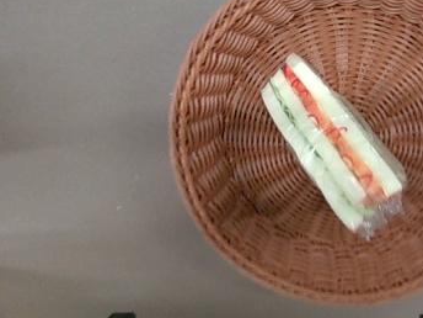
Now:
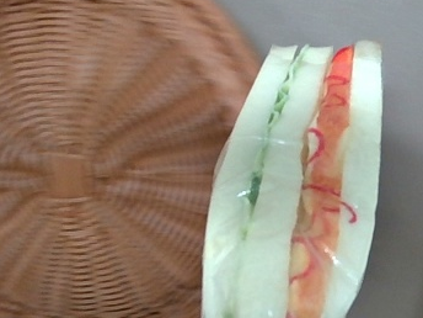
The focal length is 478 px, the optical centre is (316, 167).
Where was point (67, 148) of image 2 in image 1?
hidden
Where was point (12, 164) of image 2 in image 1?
hidden
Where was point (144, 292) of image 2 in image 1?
[415, 206]
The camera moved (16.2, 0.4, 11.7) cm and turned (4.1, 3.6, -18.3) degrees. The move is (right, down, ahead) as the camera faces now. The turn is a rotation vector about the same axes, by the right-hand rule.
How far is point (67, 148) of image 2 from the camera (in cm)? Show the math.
Same point in image 1: hidden, so can't triangulate
Depth by eye ≈ 30.7 cm
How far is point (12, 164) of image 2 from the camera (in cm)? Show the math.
Same point in image 1: hidden, so can't triangulate
Depth by eye ≈ 31.0 cm
